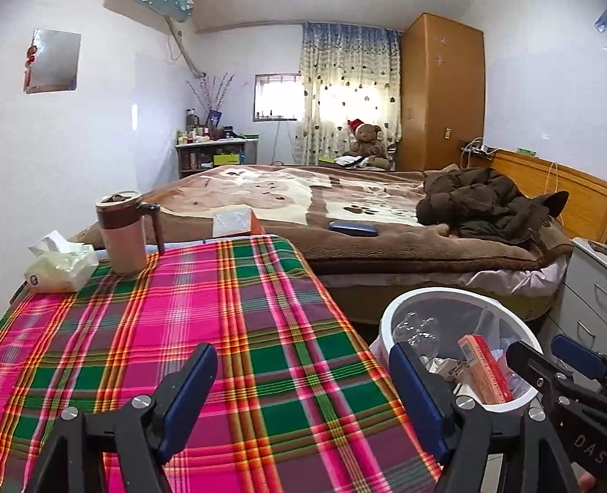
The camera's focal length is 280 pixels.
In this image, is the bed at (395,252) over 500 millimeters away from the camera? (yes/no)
yes

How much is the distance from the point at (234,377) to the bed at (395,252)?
About 53.9 centimeters.

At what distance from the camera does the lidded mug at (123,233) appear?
It's 37.6 centimeters away.

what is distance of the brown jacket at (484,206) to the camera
Its depth is about 80.2 centimeters.

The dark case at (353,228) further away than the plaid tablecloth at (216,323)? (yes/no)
yes

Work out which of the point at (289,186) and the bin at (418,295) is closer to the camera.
It's the bin at (418,295).

